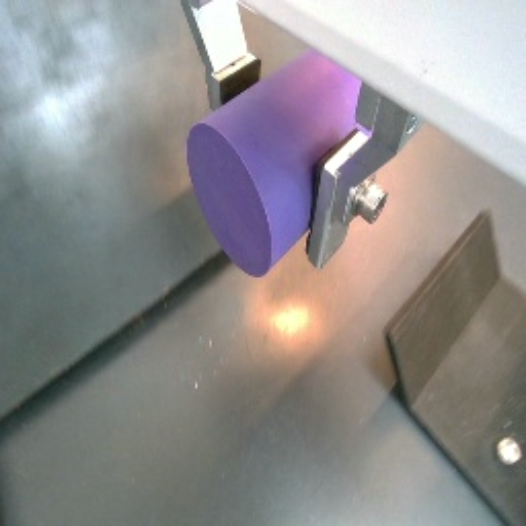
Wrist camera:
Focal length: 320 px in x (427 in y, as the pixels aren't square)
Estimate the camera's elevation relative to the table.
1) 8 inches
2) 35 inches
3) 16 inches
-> 1
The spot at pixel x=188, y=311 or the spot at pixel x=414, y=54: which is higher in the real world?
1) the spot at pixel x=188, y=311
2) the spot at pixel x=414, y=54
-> 2
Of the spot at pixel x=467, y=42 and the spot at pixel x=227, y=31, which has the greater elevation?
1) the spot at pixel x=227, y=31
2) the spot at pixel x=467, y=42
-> 2
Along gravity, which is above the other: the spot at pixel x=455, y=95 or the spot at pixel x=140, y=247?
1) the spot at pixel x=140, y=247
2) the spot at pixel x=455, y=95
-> 2
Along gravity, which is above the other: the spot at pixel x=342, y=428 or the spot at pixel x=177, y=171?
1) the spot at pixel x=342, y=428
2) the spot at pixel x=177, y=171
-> 2
